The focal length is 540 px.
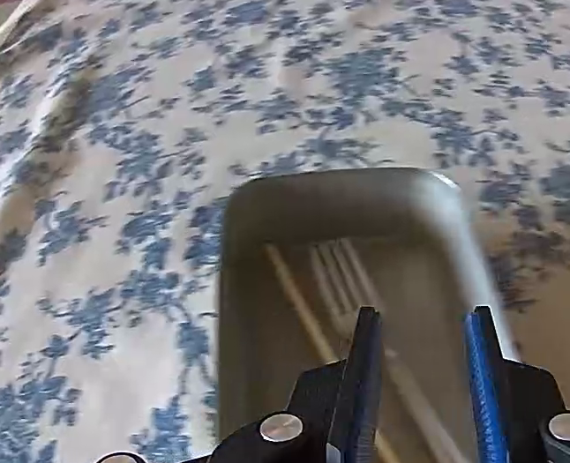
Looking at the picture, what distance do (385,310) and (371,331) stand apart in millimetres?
175

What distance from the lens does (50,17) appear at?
0.587 metres

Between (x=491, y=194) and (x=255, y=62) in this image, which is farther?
(x=255, y=62)

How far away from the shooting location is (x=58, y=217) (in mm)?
355

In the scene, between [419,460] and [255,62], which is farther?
[255,62]

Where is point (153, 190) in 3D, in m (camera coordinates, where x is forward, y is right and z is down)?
(0.366, -0.092, -0.027)

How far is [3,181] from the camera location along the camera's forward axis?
1.246 feet

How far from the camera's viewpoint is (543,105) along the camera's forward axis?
0.407 m

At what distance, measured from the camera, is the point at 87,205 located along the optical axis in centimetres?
36.1

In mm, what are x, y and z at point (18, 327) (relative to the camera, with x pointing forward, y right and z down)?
(296, -164, 58)

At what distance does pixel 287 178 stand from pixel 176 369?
11.5 centimetres

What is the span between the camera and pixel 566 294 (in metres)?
0.280

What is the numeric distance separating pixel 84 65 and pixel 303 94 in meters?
0.230

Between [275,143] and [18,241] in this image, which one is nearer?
[18,241]

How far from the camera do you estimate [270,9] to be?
55.0 cm

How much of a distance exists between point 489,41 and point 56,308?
0.450 metres

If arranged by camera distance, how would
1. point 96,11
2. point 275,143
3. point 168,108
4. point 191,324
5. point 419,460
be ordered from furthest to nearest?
point 96,11 → point 168,108 → point 275,143 → point 191,324 → point 419,460

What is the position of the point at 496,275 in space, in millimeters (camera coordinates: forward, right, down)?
(295, 120, 27)

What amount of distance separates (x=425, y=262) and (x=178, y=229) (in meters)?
0.153

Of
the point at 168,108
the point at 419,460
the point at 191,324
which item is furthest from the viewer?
the point at 168,108

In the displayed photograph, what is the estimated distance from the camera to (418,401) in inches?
9.78

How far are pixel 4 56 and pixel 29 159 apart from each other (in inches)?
8.62

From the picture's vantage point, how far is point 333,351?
27.2 cm
